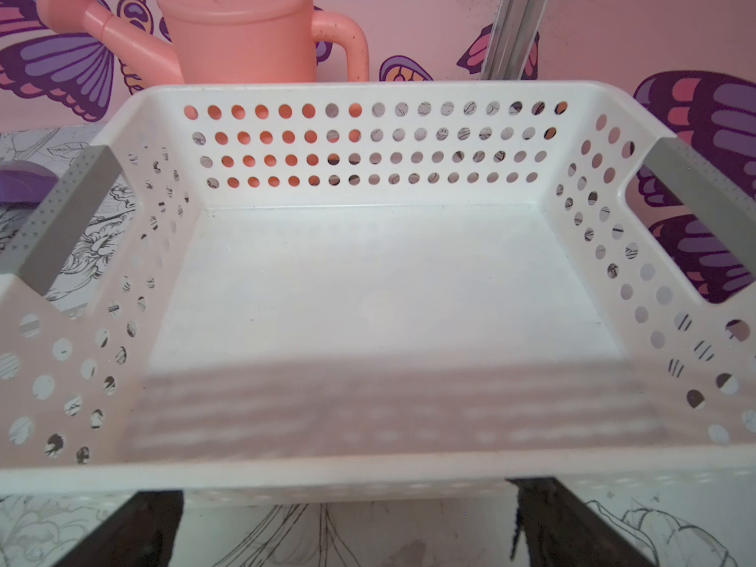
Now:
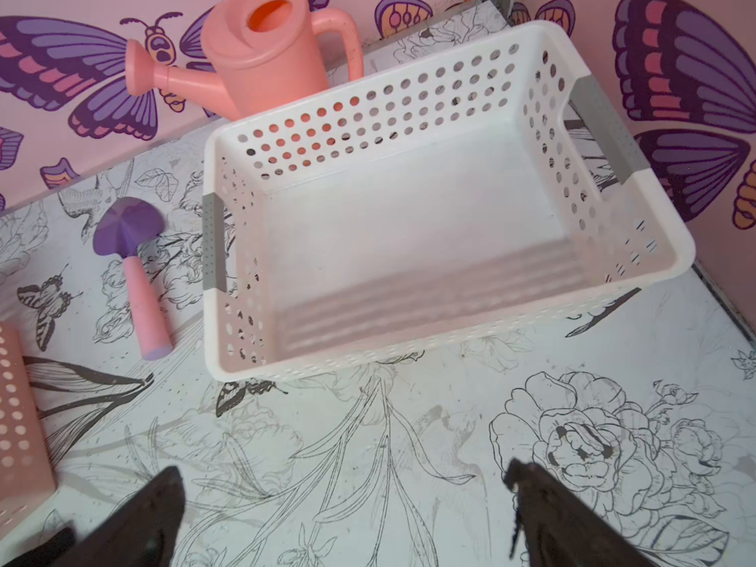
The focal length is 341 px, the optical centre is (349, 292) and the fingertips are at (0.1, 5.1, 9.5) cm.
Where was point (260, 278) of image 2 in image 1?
[147, 307]
